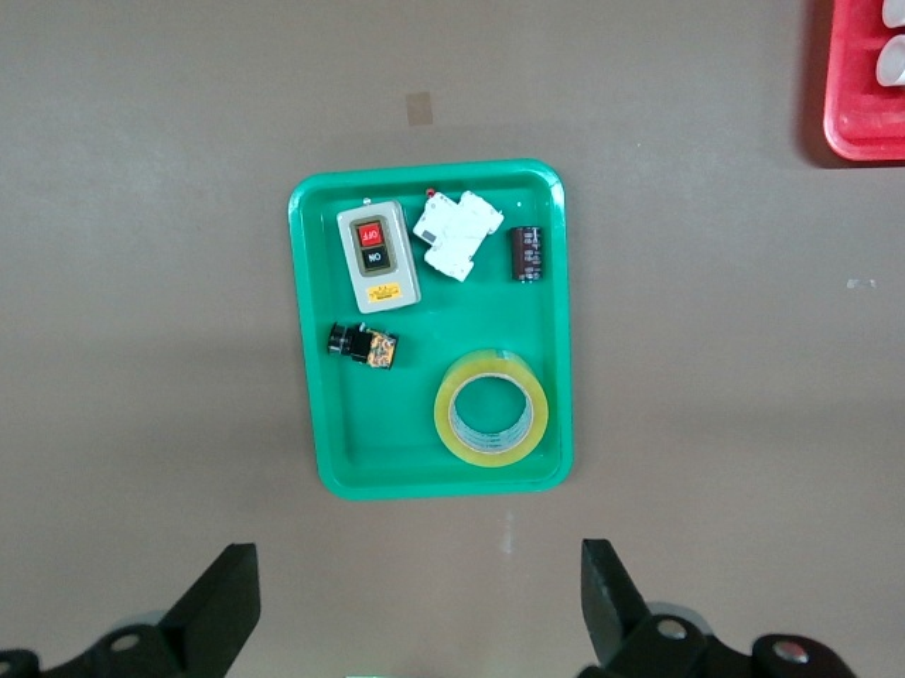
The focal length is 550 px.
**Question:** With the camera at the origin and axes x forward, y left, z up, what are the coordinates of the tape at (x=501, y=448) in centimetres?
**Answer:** (54.8, -4.4, -10.3)

